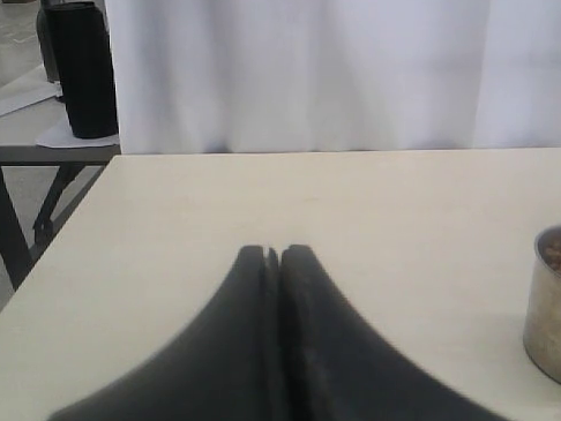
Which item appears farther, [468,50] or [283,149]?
[283,149]

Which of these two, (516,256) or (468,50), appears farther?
(468,50)

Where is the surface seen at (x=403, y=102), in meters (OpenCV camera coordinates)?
(0.146, -0.129, 0.667)

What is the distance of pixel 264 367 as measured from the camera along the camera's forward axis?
74 millimetres

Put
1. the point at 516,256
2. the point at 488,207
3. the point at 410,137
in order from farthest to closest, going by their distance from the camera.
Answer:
1. the point at 410,137
2. the point at 488,207
3. the point at 516,256

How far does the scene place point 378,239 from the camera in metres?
0.53

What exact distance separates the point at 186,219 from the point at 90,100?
305 mm

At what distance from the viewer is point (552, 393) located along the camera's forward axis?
0.37 m

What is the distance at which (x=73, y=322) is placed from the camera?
1.470 ft

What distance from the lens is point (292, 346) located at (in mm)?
92

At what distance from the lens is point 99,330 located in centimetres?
43.9

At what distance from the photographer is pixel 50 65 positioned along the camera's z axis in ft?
3.34

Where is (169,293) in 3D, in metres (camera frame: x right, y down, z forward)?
(-0.091, 0.067, 0.474)

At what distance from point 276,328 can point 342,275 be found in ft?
1.25

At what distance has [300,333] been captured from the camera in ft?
0.28

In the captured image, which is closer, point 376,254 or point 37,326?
point 37,326

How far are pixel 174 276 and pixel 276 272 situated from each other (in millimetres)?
402

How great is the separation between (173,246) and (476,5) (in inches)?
16.07

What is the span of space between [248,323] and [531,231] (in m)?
0.50

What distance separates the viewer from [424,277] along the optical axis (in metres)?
0.48

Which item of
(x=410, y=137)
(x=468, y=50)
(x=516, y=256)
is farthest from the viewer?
(x=410, y=137)

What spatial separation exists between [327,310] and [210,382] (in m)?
0.03

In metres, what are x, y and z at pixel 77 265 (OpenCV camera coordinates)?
(-0.180, 0.048, 0.514)
